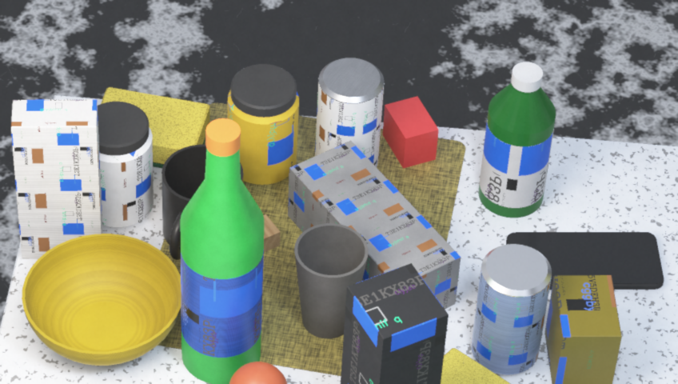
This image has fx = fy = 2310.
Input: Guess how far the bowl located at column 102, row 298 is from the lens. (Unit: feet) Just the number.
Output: 7
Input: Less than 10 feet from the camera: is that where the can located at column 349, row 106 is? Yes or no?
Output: yes
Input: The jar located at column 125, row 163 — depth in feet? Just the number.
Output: 7
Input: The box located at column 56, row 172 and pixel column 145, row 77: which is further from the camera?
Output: pixel column 145, row 77
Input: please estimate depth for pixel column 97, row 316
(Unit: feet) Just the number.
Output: 7
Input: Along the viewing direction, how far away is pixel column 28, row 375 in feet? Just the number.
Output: 7
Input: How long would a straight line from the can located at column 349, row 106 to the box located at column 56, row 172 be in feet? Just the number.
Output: 1
